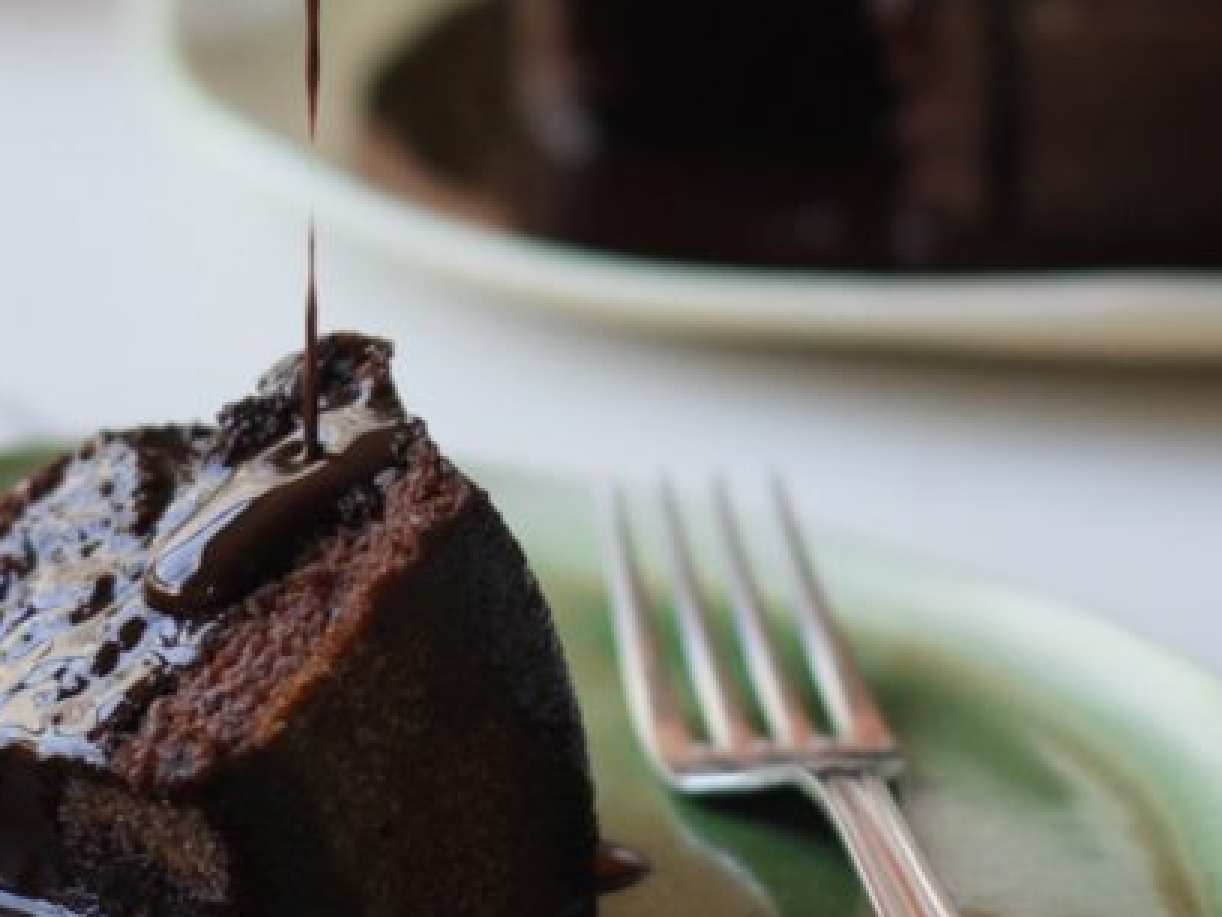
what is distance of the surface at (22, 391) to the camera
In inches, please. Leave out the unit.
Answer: 26.1
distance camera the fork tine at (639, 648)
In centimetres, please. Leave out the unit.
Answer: 52.4
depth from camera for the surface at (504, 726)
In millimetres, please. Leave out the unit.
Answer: 471
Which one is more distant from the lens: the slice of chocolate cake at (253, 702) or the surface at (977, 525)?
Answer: surface at (977, 525)
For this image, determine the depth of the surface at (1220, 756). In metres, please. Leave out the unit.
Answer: 0.498
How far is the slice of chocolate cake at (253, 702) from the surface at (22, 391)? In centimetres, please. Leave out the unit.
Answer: 20.8
